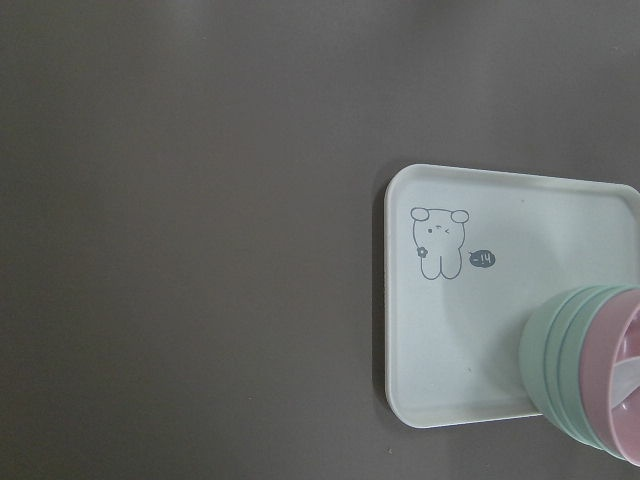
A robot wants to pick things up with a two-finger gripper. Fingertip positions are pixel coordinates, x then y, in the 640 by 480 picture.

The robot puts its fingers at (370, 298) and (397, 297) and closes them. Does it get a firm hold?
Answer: Yes

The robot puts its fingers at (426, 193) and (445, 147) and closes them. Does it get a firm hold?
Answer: Yes

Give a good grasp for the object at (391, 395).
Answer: [[370, 291], [397, 292]]

